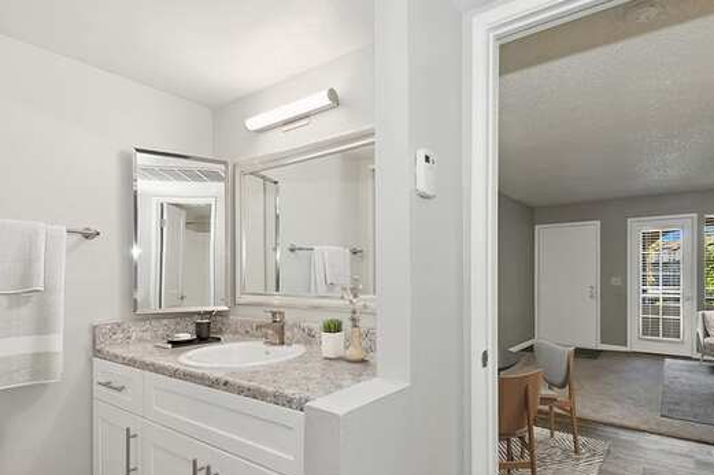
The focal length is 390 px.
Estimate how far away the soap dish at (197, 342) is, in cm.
184.3
